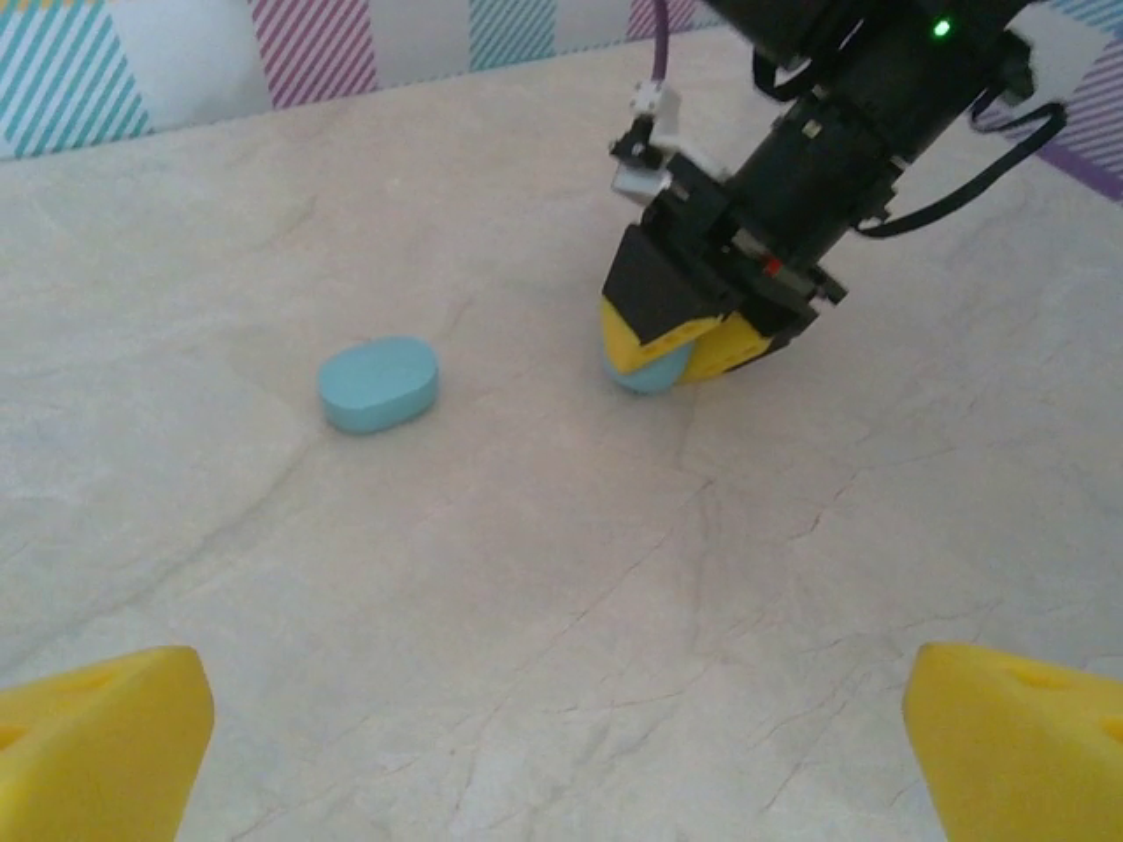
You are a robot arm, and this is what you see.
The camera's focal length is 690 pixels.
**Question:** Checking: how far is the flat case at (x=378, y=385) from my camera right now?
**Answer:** Maybe 33.1 cm.

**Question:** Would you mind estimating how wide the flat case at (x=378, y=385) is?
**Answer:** Approximately 5.6 cm.

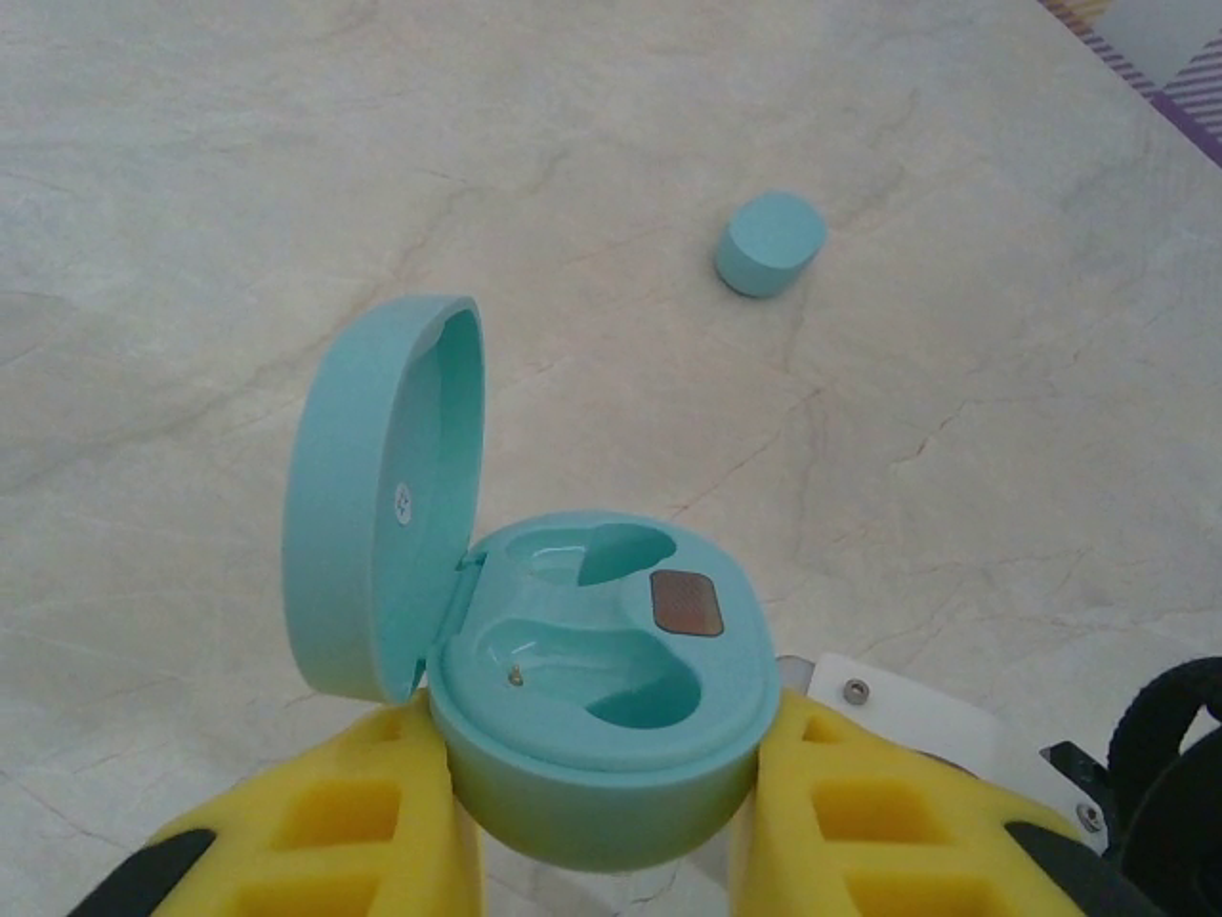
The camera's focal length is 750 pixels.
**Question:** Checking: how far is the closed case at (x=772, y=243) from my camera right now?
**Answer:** Maybe 34.7 cm.

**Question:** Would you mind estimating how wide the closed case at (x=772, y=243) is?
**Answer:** Approximately 4.0 cm.

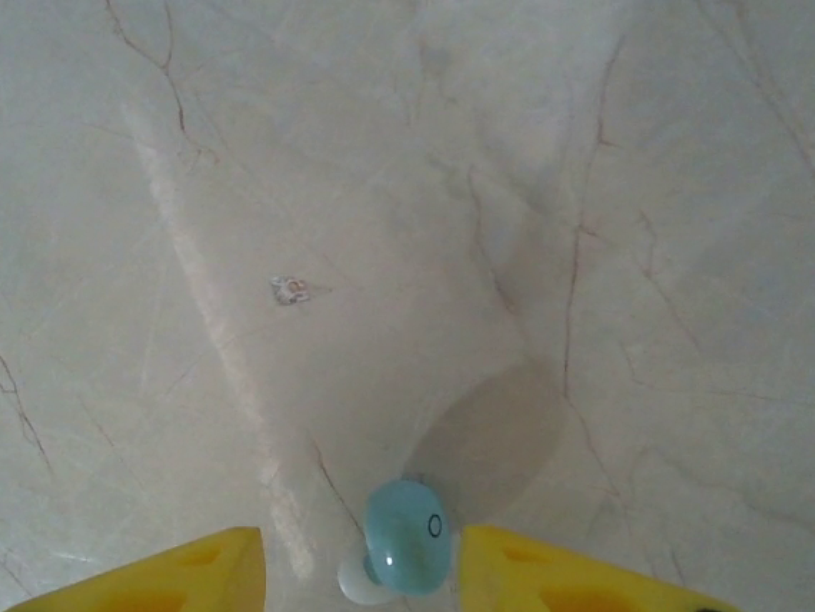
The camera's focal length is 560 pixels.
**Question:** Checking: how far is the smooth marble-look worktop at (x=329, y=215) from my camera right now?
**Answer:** Maybe 10.5 cm.

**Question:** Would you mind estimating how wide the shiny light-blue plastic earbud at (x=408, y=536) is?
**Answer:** Approximately 1.6 cm.

